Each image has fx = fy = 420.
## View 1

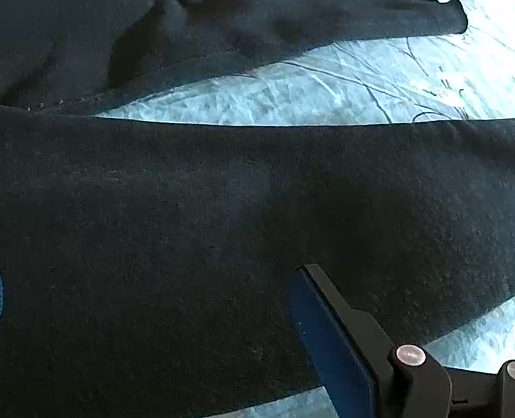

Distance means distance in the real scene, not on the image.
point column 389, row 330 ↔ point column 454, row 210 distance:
3.2 inches.
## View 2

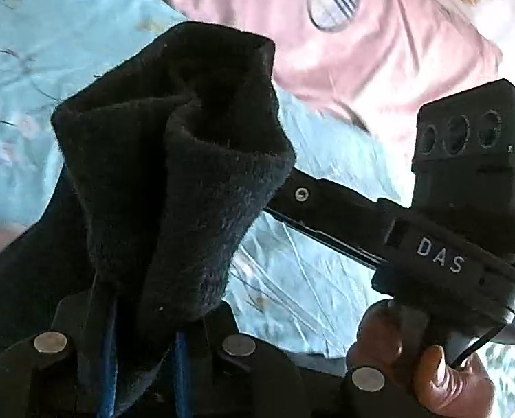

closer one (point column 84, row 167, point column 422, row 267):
Point column 84, row 167.
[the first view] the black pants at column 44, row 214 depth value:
6.3 inches.
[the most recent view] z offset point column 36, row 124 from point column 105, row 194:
10.3 inches.
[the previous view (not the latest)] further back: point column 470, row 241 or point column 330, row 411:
Point column 470, row 241.
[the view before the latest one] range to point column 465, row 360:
7.0 inches.
